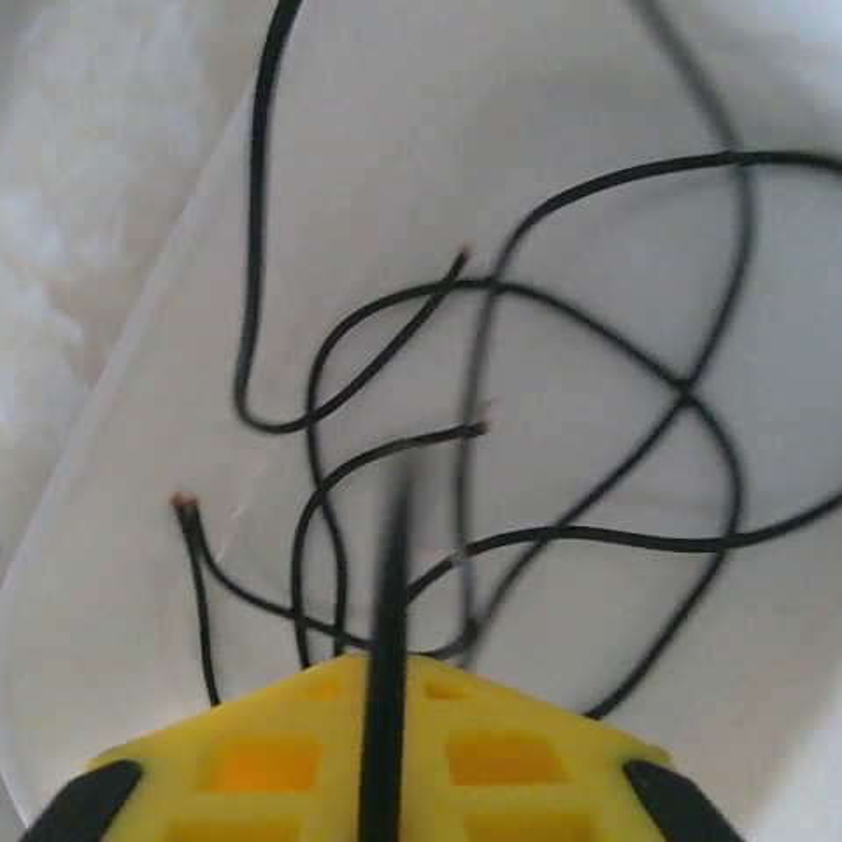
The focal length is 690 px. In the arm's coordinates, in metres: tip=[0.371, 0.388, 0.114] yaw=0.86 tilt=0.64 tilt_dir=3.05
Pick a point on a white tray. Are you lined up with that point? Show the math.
White tray: at (432, 118)
Where the gripper would land if lowered vertically: (526, 582)
Gap right in the image ~ -0.022 m
Gap up in the image ~ 0.127 m
Image right, in the arm's axes = (cos(yaw), sin(yaw)) = (cos(0.86), sin(0.86)) = (0.652, 0.758)
Image up, in the arm's axes = (-sin(yaw), cos(yaw)) = (-0.758, 0.652)
Move = gap right * image right + gap up * image up = -0.022 * (0.652, 0.758) + 0.127 * (-0.758, 0.652) = (-0.111, 0.066) m
Goal = tip + move = (0.371, 0.388) + (-0.111, 0.066) = (0.260, 0.454) m
Length of the move = sqrt((-0.111)**2 + 0.066**2) = 0.129 m
Lined up (within 0.02 m)? 0.129 >= 0.02, so no
